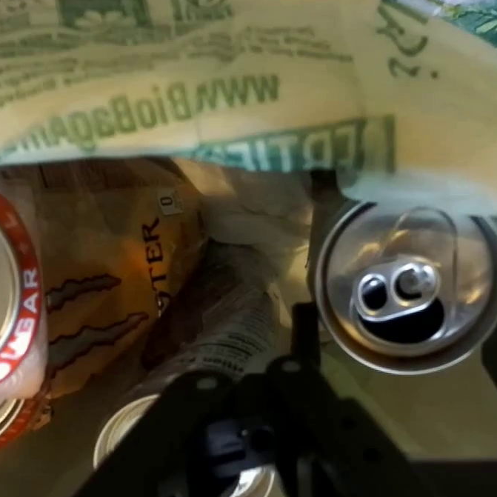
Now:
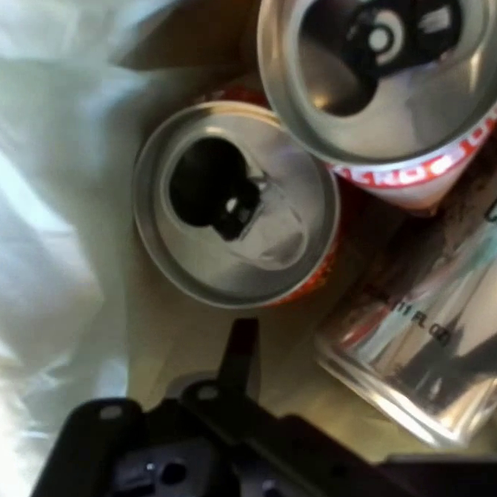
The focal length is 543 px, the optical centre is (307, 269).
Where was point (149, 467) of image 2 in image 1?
on the gripper
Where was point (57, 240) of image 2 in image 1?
out of view
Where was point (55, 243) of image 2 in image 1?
out of view
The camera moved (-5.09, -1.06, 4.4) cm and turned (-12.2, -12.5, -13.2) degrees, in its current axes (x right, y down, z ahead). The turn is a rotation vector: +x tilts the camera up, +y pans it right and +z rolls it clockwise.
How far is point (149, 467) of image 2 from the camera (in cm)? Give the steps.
Match in image 1: it moves with the camera, so can't triangulate
Estimated depth ≈ 11.0 cm
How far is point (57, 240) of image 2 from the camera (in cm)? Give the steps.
Match in image 1: out of view, so can't triangulate
Estimated depth ≈ 9.3 cm
